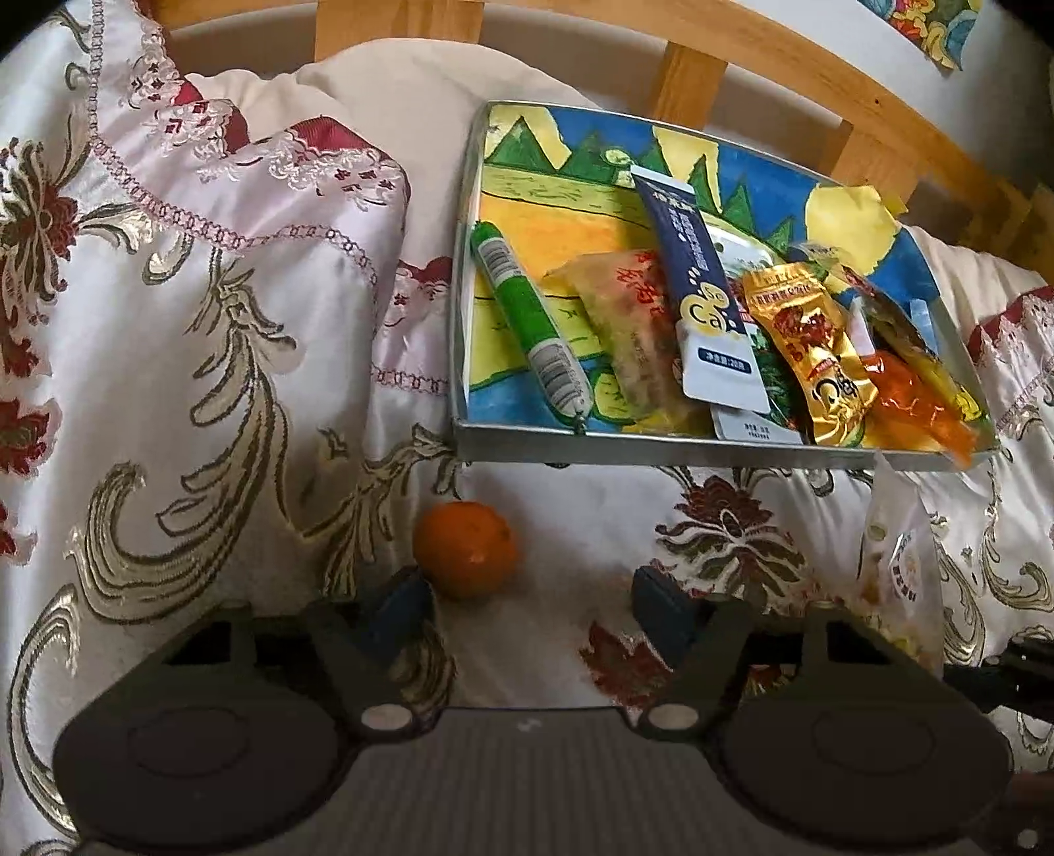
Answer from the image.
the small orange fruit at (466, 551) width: 0.03 metres.
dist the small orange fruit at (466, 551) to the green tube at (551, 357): 0.08 metres.
